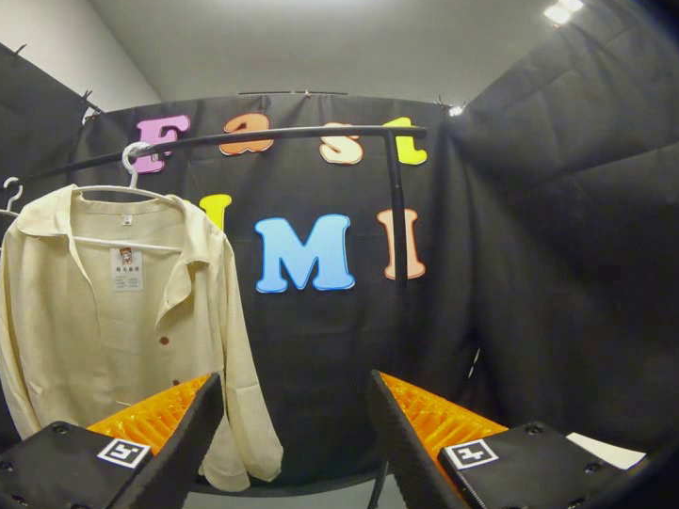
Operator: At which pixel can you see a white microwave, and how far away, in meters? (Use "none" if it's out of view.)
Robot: none
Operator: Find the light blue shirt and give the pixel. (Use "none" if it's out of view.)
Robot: none
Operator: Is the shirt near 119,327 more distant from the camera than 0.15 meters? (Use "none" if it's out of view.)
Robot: yes
